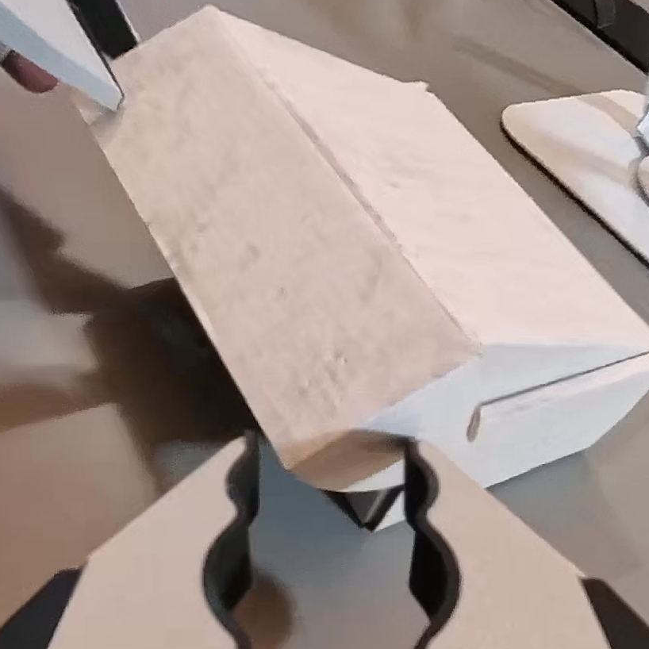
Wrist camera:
how far away is the point at (404, 9) from the camera in this shot
Report lengths in centimeters.

Maybe 50.7 centimeters.

In this picture, how far from the camera is the point at (340, 223)? Report lengths in centimeters.

Somewhere near 16.8 centimeters.

Calculate the distance from the point at (165, 140) to the point at (340, 223). Report lengths in centimeters.

Somewhere around 6.3 centimeters.

How far away from the viewer does the point at (165, 140) sit? Report lengths in centimeters.

I'd say 20.0 centimeters.

Quick one: depth of the point at (393, 550)? Report lengths in centimeters.

Depth: 19.3 centimeters.

Estimate how far from the lens the point at (371, 342) is. Report lengths in centimeters.

Estimated at 15.0 centimeters.

Not the pixel distance, the real one: how far is the point at (393, 550) from the point at (404, 9)? Report lengths in centimeters.

It's about 41.6 centimeters.

